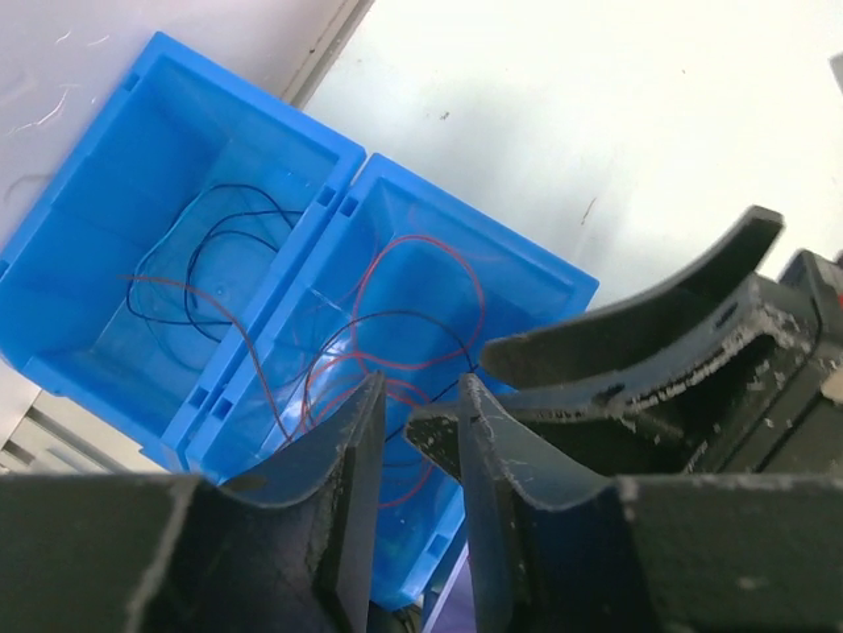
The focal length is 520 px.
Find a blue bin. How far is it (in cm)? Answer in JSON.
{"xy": [182, 128], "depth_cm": 35.7}
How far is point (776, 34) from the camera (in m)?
0.42
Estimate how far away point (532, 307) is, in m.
0.36
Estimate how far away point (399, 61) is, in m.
0.42
